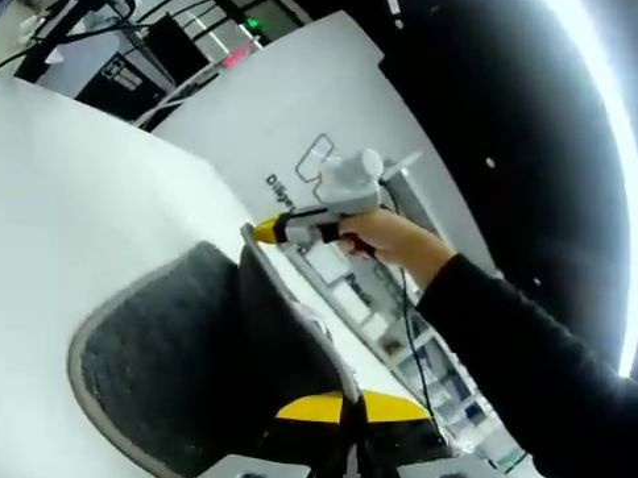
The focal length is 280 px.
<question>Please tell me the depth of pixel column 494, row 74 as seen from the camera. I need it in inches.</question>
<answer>66.3 in</answer>
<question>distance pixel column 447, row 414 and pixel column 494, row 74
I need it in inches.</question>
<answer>156.5 in</answer>
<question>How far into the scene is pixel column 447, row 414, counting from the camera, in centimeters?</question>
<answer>293.1 cm</answer>
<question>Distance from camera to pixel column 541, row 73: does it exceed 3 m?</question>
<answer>Nope</answer>
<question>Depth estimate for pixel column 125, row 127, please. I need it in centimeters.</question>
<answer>35.4 cm</answer>
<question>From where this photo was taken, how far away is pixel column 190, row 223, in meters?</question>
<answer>0.379 m</answer>
